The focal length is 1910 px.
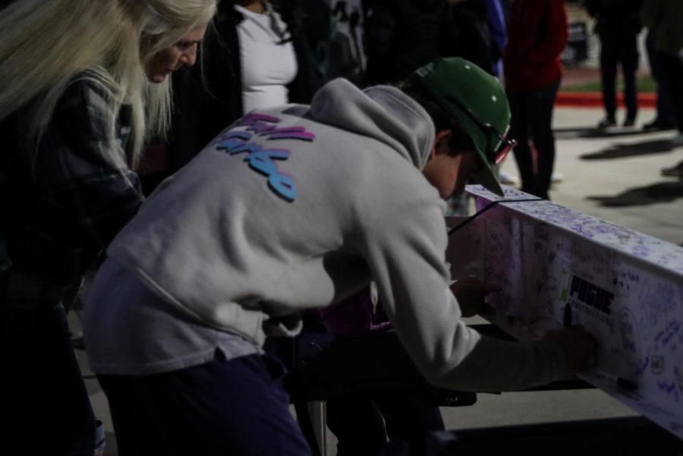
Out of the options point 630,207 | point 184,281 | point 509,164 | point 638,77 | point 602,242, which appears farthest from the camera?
point 638,77

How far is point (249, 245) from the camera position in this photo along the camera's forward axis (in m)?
3.45

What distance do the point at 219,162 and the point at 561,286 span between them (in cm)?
117

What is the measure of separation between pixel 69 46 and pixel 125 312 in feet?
2.78

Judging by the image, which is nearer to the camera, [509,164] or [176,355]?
[176,355]

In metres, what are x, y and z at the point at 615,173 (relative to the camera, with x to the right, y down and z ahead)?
(2.30, -0.46, 16.09)

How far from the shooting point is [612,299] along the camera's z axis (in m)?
4.03

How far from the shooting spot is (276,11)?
26.5ft

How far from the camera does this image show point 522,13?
1261 centimetres

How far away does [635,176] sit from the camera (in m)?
15.7

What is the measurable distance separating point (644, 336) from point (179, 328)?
38.6 inches

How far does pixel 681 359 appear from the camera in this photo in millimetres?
3647

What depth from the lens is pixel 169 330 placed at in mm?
3467

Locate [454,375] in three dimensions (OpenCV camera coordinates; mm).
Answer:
(220, 286, 3705)

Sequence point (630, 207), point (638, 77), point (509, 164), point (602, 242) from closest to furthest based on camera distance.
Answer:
point (602, 242) → point (630, 207) → point (509, 164) → point (638, 77)

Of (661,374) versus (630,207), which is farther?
(630,207)

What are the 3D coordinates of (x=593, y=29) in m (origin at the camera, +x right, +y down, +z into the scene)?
(2.65, -2.08, 20.07)

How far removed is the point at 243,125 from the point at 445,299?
605 millimetres

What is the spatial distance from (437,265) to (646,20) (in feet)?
41.0

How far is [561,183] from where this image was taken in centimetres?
1544

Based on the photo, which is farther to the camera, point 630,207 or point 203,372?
point 630,207

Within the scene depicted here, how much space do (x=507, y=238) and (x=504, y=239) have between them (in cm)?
4

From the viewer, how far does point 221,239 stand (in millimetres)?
3432
